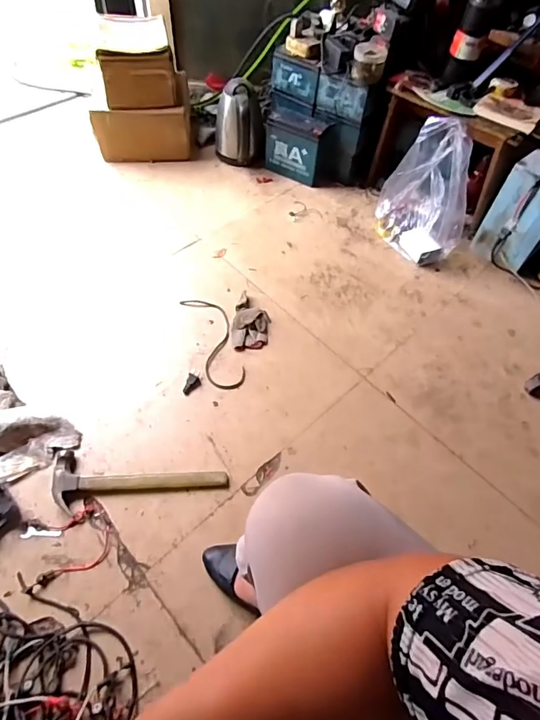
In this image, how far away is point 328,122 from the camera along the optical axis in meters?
1.288

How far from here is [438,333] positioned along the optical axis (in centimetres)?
110.0

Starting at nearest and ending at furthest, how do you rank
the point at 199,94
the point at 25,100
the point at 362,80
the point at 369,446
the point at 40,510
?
the point at 40,510 < the point at 369,446 < the point at 362,80 < the point at 199,94 < the point at 25,100

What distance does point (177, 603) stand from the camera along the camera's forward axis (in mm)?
732

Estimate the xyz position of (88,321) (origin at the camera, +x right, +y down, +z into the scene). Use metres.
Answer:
(-0.442, -0.095, 1.055)

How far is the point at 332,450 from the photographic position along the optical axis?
901 millimetres

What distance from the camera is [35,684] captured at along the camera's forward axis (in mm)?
643

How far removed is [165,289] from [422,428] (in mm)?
704

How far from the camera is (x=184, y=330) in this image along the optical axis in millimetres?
1040

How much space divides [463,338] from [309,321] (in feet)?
1.290

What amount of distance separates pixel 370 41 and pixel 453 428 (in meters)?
1.033

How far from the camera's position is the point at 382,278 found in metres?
1.177

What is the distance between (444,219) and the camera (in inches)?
43.87

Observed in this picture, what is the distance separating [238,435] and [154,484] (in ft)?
0.617

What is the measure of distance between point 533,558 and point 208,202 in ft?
3.946

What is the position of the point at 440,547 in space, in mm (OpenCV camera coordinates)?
(327, 358, 828)

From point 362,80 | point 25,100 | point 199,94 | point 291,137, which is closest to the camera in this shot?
point 362,80

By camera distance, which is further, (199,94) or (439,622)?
(199,94)

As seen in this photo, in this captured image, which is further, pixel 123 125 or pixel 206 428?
pixel 123 125

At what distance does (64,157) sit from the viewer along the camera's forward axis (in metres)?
1.400

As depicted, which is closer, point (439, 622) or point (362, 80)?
point (439, 622)

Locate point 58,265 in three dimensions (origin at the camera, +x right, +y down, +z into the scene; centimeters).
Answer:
(-56.7, -25.2, 115.6)

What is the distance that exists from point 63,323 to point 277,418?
0.573 metres
